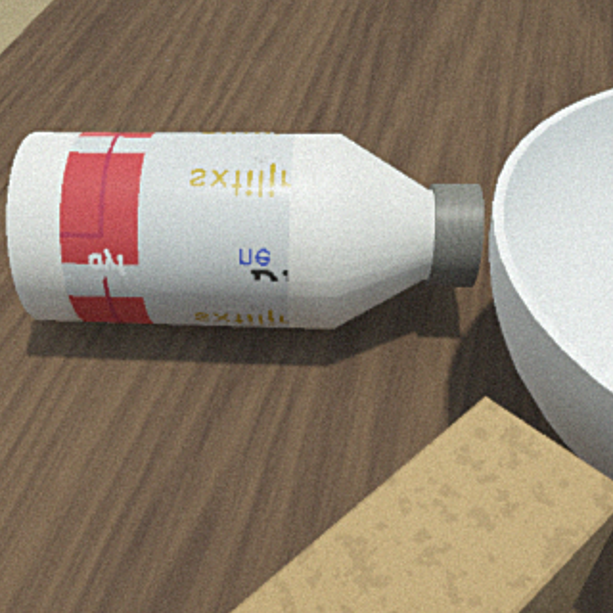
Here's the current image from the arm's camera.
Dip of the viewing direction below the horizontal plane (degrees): 43
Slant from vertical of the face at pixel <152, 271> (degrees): 15
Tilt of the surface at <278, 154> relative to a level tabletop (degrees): 3
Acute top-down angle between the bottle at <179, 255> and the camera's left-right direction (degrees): 2
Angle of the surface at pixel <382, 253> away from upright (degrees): 20
